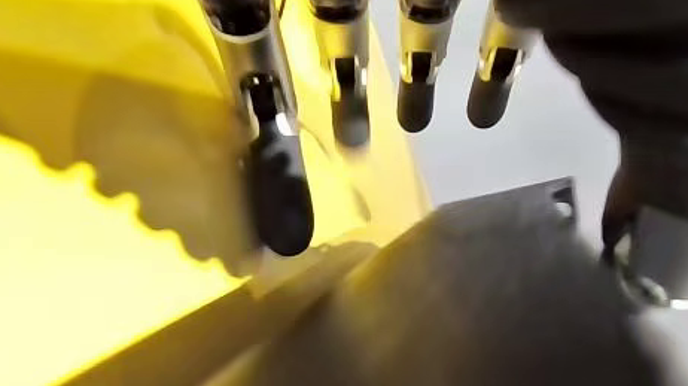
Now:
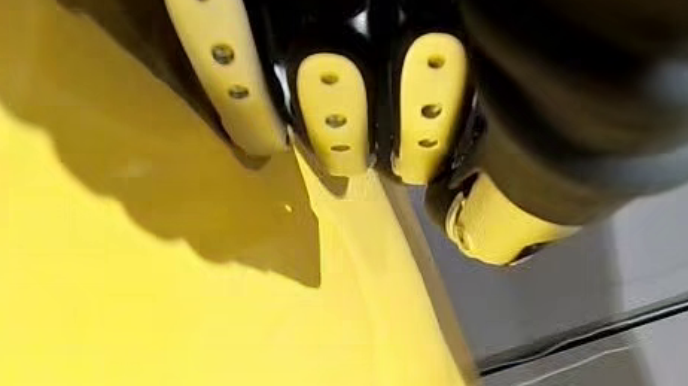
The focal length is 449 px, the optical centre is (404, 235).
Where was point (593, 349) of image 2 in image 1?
out of view
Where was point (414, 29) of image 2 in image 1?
moved
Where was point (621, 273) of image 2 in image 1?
out of view
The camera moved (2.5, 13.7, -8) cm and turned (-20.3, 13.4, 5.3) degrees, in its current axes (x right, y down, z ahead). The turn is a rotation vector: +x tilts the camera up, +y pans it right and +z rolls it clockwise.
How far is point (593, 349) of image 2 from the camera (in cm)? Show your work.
Same point in image 1: out of view, so can't triangulate
Depth ≈ 80.3 cm
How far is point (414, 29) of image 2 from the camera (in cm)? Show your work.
Same point in image 1: it moved, so can't triangulate
Depth ≈ 7.6 cm
